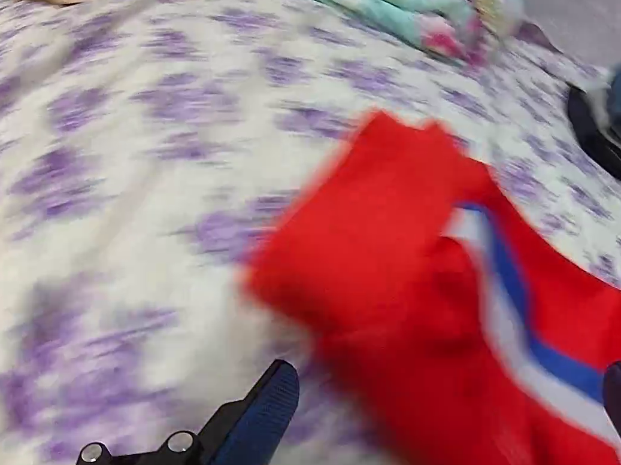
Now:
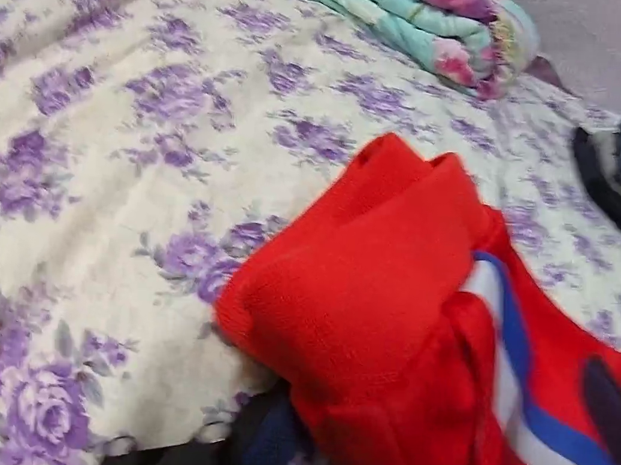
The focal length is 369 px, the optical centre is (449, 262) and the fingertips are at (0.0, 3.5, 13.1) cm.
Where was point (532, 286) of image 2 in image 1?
[527, 232]
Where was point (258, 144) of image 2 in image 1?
[267, 131]
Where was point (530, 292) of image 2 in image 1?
[526, 237]
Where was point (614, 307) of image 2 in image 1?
[616, 252]
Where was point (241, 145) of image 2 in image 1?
[251, 134]
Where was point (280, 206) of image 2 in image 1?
[294, 181]
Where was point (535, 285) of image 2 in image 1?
[534, 233]
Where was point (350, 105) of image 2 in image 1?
[344, 88]
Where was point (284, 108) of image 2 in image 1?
[285, 98]
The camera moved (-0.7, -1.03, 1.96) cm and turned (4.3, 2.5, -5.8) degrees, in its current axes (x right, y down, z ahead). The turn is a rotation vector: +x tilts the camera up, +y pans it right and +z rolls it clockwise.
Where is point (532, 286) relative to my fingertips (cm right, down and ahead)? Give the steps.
In image 1: (527, 232)
Lens distortion: small
Corrected for the turn = (527, 232) rotated by (-4.3, -2.5, 5.8) degrees = (511, 267)
Shift in x = 511 - 532 = -21 px
Pixels from centre = 511 - 449 = 62 px
Depth = (focal length × move right - pixels from centre × move ahead) / shift = (369 × (-0.7) - 62 × 1.96) / (-21) = (-258.3 - 121.52) / (-21) = -379.82 / (-21) = 18.1 cm
Right of the camera = (x - centre x) × depth / focal length = (532 - 449) × 18.1 / 369 = 4.1 cm
Down from the camera = (y - centre y) × depth / focal length = (286 - 262) × 18.1 / 369 = 1.2 cm
Offset = (right, down, depth) - fingertips = (4.1, 1.2, 18.1) - (0.0, 3.5, 13.1) = (4.1, -2.3, 5.0) cm
Between the fingers? no
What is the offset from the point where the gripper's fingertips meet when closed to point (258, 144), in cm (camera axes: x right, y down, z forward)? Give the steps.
In image 1: (267, 131)
Lens distortion: too large to triangulate
Estimated depth ≈ 15.3 cm
Right of the camera ≈ -9.1 cm
Down from the camera ≈ -5.7 cm
Offset = (right, down, depth) - fingertips = (-9.1, -5.7, 15.3) - (0.0, 3.5, 13.1) = (-9.1, -9.2, 2.2) cm
Between the fingers? no
